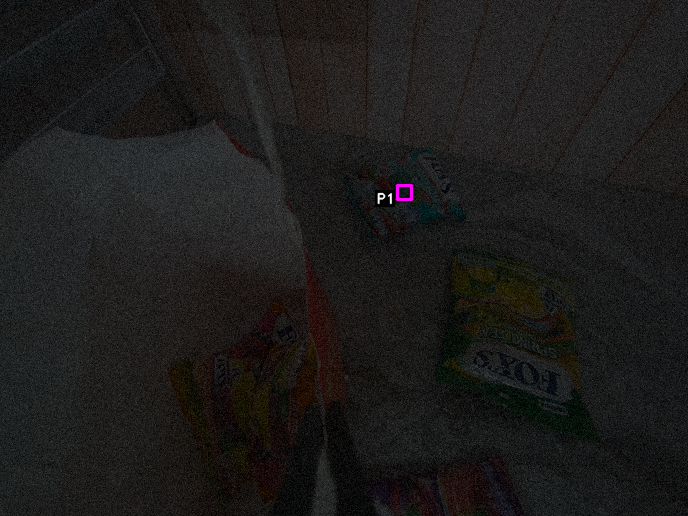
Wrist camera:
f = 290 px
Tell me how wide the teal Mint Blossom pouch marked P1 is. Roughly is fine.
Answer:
Around 5 in across.
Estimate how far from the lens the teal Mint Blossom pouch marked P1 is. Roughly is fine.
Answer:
About 16 in from the camera.
